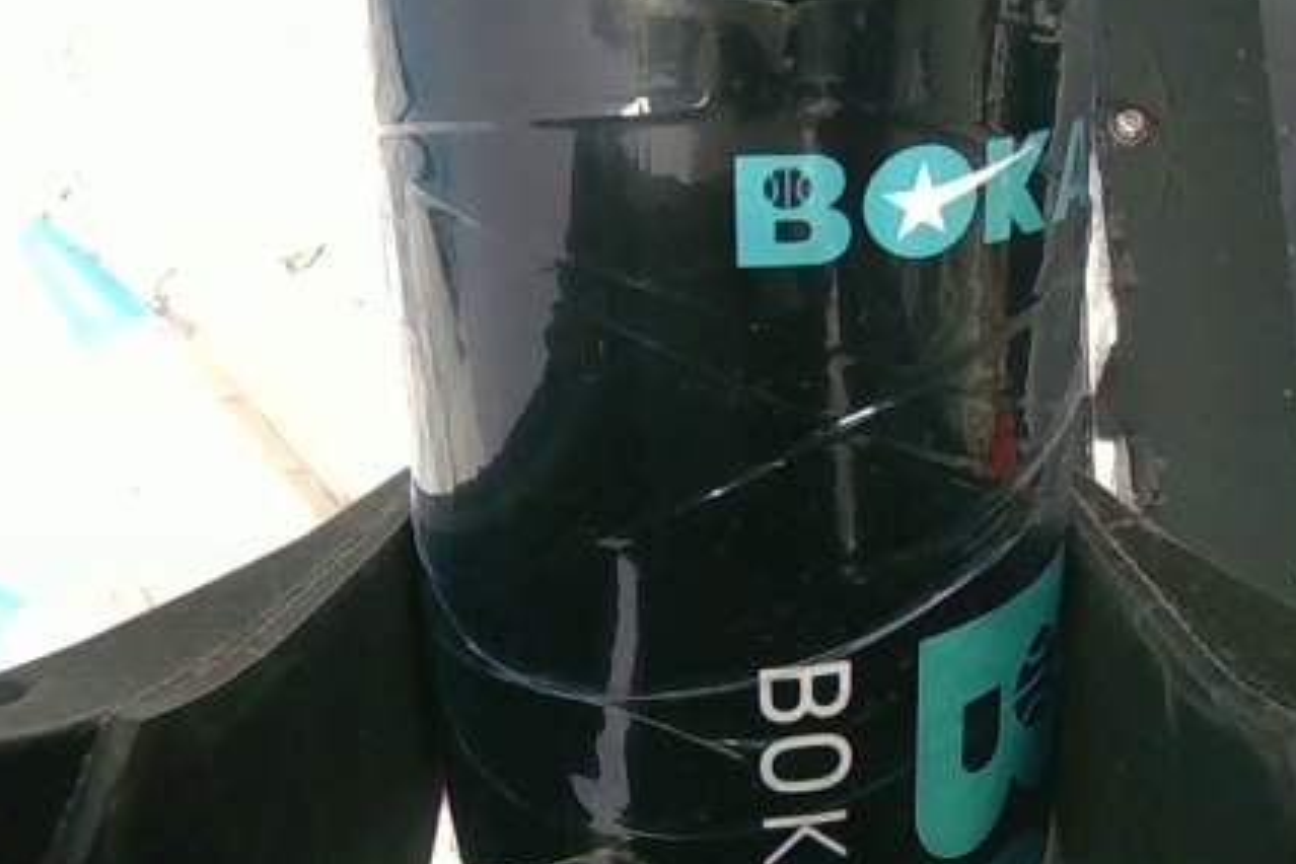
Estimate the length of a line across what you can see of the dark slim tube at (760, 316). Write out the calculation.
Physical span ≈ 5.4 cm
Edge pixels: (406, 316), (1078, 316)
Span in the image = 1078 - 406 = 672 px
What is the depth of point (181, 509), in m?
0.306
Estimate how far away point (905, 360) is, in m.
0.087
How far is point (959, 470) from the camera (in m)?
0.092
